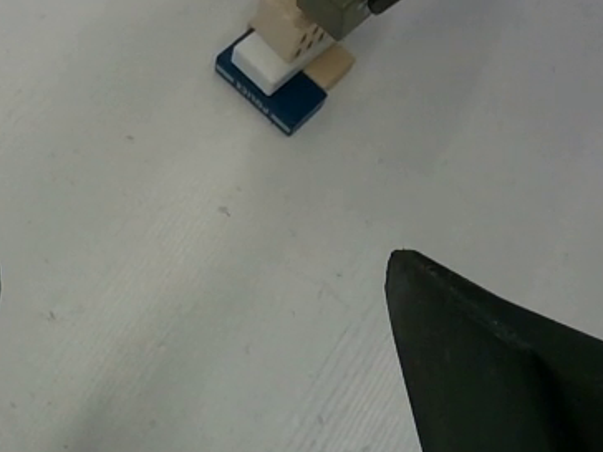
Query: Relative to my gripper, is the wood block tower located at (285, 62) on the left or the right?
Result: Right
